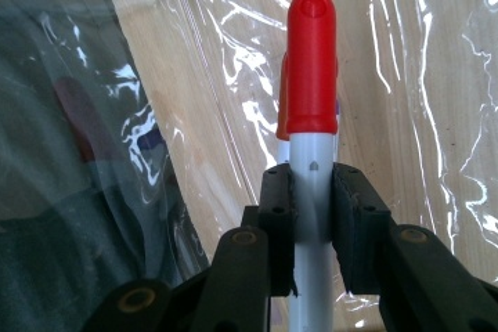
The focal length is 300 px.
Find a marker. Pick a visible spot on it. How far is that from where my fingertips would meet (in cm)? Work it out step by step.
Where the fingertips would meet: pixel (308, 183), depth ≈ 11.2 cm
Marker: pixel (311, 125), depth ≈ 9.6 cm
Forward = object depth - fingertip depth = 9.6 - 11.2 = -1.6 cm
Right of the fingertips ≈ 0.0 cm
Down from the fingertips ≈ -2.0 cm
Total distance = sqrt(forward^2 + right^2 + down^2) = sqrt((-1.6)^2 + 0.0^2 + (-2.0)^2) = 2.6 cm
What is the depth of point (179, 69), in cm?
17.1
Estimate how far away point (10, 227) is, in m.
0.18
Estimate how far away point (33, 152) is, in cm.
19.0
